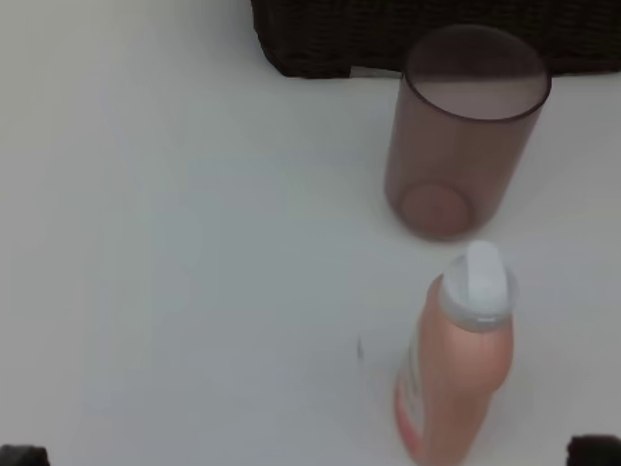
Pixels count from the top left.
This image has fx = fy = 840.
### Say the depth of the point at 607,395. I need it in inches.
Its depth is about 16.5 inches.

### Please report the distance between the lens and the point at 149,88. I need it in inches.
Estimated at 20.7 inches.

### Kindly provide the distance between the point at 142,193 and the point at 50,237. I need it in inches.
Best guess: 2.2 inches.

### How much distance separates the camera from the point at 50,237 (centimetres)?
Depth: 45.3 centimetres.

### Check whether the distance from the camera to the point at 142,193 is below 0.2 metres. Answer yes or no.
No

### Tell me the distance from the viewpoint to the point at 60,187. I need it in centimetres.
The depth is 47.4 centimetres.

